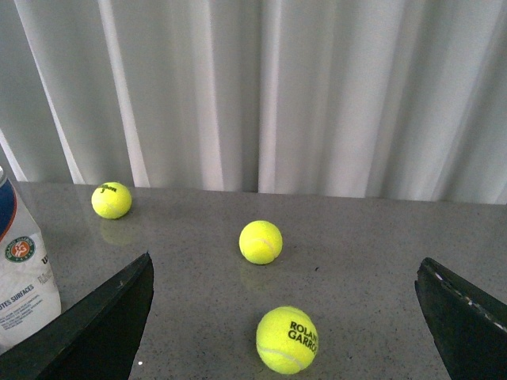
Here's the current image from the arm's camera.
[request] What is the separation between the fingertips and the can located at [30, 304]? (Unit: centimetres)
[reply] 35.8
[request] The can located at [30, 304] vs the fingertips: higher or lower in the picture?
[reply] lower
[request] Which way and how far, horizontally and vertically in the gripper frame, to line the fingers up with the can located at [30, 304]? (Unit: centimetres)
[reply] 25.0 to the left and 20.3 down
